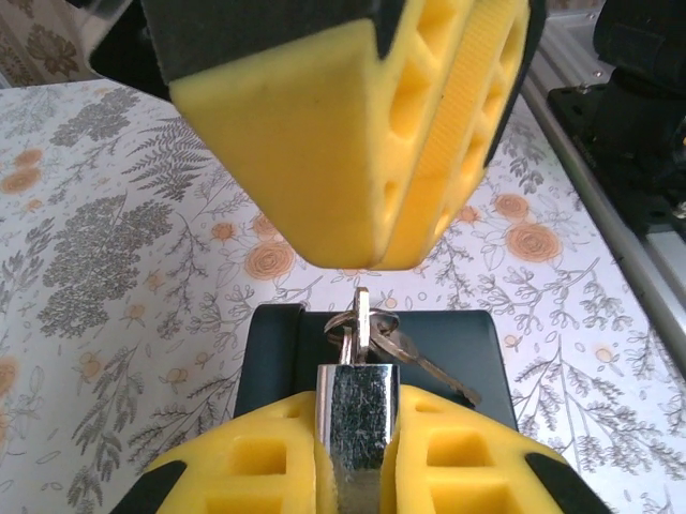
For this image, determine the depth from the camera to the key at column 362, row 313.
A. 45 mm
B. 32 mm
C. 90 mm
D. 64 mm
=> C. 90 mm
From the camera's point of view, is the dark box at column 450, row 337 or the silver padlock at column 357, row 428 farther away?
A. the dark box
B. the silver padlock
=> A. the dark box
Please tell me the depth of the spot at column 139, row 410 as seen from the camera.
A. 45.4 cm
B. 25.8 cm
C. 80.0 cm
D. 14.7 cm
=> B. 25.8 cm
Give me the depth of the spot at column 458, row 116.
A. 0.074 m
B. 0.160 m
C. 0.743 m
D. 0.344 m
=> A. 0.074 m
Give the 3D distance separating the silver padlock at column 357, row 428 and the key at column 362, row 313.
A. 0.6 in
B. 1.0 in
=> B. 1.0 in
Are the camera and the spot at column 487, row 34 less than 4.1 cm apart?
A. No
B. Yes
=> A. No
